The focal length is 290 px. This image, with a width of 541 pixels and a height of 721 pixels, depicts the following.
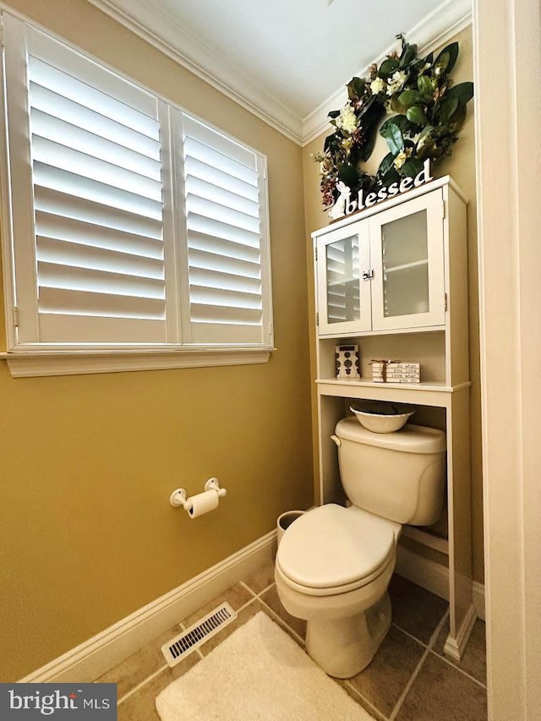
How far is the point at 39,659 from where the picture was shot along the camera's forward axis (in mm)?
956

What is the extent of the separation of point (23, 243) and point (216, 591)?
161cm

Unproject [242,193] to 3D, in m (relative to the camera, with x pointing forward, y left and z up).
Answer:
(1.48, 0.14, 0.84)

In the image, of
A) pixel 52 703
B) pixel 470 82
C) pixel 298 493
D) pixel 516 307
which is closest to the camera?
pixel 516 307

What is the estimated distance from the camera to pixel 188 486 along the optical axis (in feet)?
4.29

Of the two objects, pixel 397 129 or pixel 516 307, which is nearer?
pixel 516 307

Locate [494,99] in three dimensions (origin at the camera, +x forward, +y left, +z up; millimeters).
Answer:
(467, -354, 414)

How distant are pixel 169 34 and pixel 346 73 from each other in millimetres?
846

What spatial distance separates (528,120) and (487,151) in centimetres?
6

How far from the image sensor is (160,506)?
1.23 m

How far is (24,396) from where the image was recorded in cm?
94

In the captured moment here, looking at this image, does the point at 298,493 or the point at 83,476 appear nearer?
the point at 83,476

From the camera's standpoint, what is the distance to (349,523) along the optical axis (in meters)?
1.19

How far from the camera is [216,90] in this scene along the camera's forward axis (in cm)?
142

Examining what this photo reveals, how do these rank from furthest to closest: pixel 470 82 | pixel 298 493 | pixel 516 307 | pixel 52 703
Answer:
pixel 298 493 → pixel 470 82 → pixel 52 703 → pixel 516 307

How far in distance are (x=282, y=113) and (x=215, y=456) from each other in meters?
1.90

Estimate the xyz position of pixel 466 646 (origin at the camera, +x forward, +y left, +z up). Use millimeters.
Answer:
(1119, -744, -1086)

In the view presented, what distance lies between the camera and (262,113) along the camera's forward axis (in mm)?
1591

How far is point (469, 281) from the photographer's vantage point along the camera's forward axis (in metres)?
1.24

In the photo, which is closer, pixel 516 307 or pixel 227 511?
pixel 516 307

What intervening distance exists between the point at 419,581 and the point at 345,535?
2.19ft

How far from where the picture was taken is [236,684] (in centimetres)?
102

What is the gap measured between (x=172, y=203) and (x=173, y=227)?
4.0 inches
